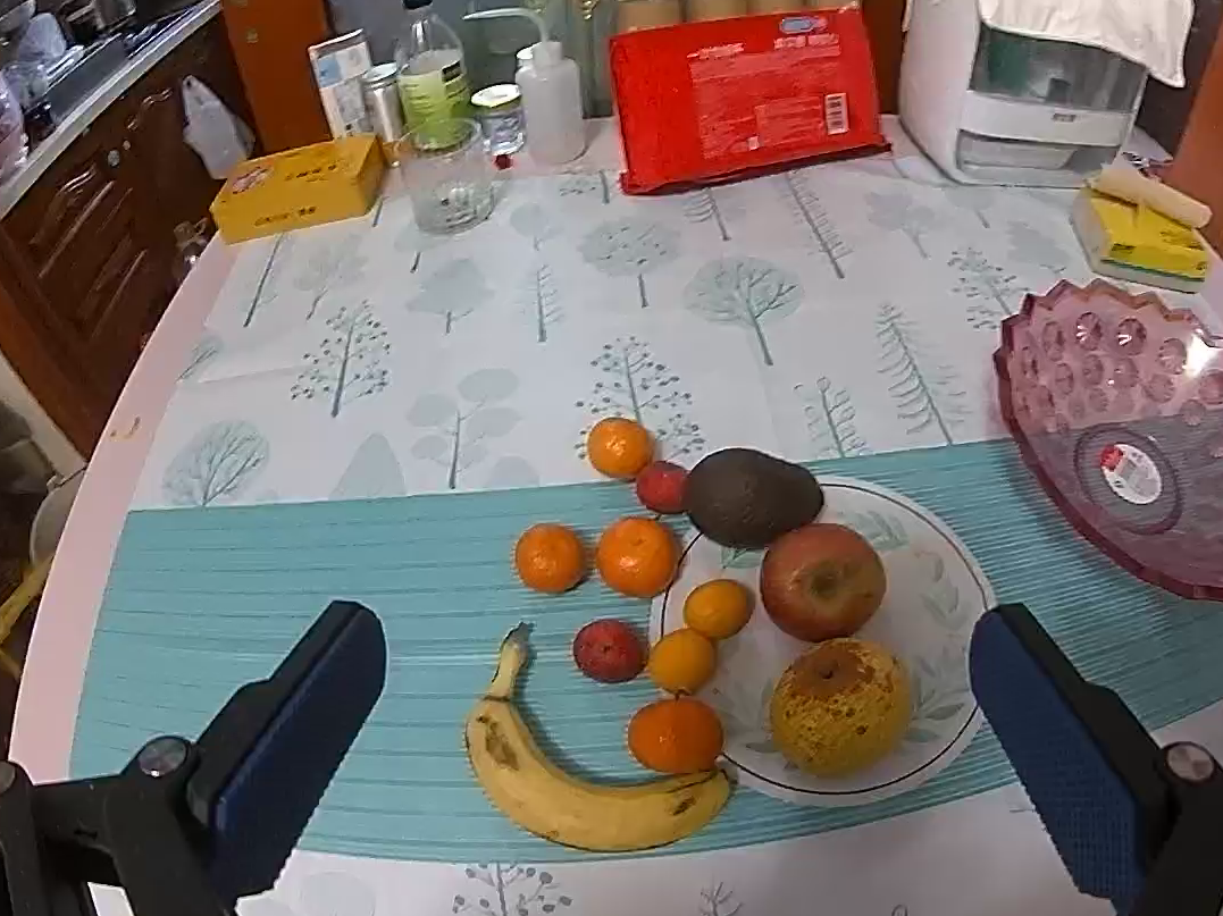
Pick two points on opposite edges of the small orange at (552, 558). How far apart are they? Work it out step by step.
True span ≈ 3.8 cm
Endpoints: (514, 558), (584, 558)
Apparent span = 584 - 514 = 70 px
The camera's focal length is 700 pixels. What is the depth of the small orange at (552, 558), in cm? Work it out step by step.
Depth = focal length * true span / apparent span = 700 * 3.8 / 70 = 38.0 cm
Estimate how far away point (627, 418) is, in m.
0.43
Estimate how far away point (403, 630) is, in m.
0.37
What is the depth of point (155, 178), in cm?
136.7
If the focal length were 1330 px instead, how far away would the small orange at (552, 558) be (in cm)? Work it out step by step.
Depth = focal length * true span / apparent span = 1330 * 3.8 / 70 = 72.2 cm
